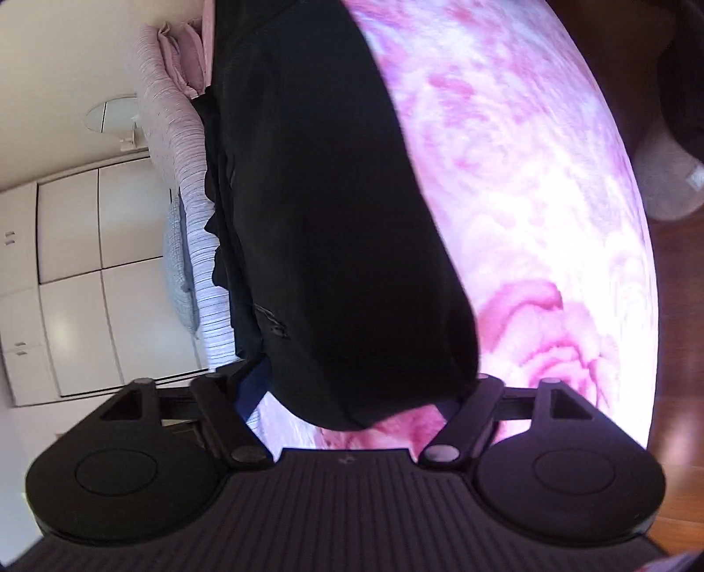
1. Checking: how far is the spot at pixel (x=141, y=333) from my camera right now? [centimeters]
184.5 cm
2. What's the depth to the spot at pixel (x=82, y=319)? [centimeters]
160.5 cm
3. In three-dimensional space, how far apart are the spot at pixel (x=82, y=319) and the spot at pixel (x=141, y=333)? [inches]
17.2 in
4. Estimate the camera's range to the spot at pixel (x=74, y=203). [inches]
61.4 in
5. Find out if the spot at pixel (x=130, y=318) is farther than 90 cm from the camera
Yes
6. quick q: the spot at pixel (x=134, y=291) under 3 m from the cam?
Yes
